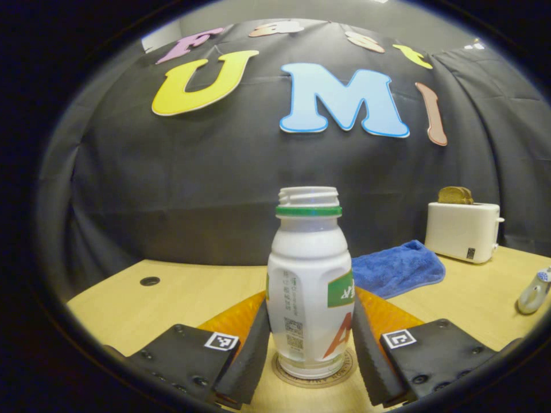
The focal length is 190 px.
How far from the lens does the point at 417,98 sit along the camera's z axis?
36.3 centimetres

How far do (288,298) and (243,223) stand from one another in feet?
1.090

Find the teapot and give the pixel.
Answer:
(534, 284)

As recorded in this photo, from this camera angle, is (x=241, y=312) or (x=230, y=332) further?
(x=241, y=312)

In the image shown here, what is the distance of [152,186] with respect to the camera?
40.4cm

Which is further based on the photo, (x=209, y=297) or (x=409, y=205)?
(x=409, y=205)

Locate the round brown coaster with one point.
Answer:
[340,373]

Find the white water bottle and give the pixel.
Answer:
[309, 280]

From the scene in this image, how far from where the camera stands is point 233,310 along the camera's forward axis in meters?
0.102

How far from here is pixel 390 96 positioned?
0.363 m

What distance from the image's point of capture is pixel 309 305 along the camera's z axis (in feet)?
0.271

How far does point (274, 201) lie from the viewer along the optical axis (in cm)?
40.3

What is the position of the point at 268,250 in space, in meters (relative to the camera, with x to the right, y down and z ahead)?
(-0.018, 0.117, 0.418)

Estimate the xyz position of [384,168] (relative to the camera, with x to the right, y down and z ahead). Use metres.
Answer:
(0.271, -0.113, 0.389)

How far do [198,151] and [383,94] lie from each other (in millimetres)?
543

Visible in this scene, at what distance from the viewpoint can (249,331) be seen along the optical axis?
3.10 inches

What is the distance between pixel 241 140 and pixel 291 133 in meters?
0.116

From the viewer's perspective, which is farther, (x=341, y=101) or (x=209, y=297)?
(x=341, y=101)

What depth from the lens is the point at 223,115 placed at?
1.259ft

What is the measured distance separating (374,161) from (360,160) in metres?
0.042
